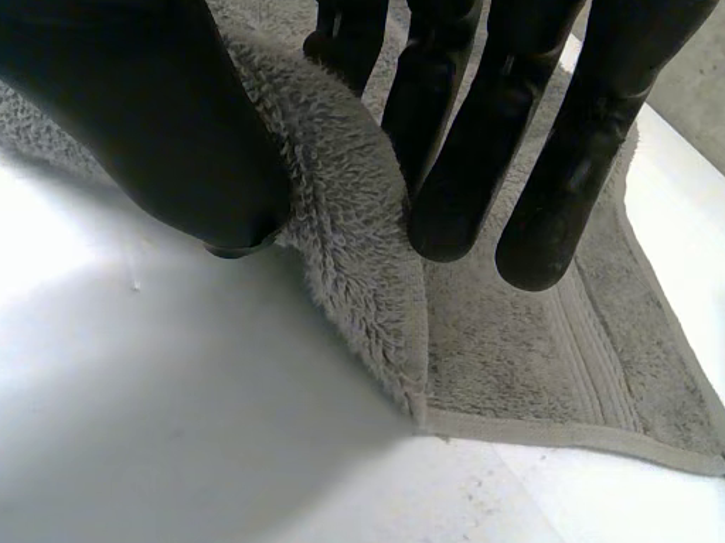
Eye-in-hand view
The picture puts the spot at pixel (223, 506) at a depth of 5.1 inches.
The depth at the spot at pixel (698, 393) is 10.3 inches.
The z-distance from the camera to the spot at pixel (170, 273) is 6.3 inches.
The range from the camera to the spot at pixel (385, 514) is 5.8 inches.
